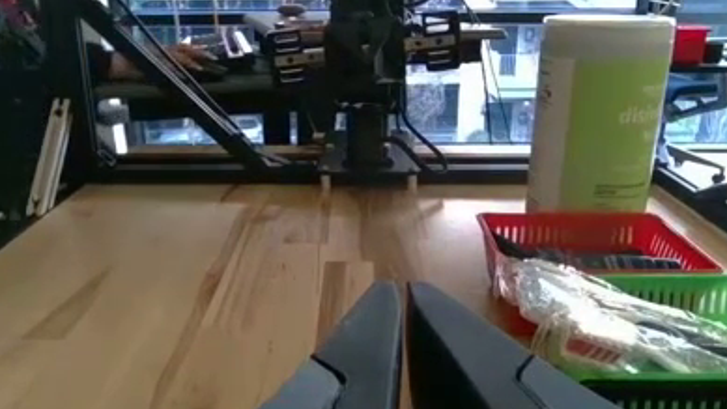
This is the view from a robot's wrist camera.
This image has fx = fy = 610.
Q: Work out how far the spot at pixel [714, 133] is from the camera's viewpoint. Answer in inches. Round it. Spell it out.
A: one hundred thirty-six inches
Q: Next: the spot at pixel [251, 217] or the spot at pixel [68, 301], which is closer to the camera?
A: the spot at pixel [68, 301]
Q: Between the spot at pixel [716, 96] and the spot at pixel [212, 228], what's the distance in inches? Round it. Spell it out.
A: one hundred thirty inches
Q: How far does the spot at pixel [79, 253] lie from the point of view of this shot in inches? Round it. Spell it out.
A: twenty-two inches
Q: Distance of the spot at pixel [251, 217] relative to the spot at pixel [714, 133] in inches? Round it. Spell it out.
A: one hundred thirty-nine inches
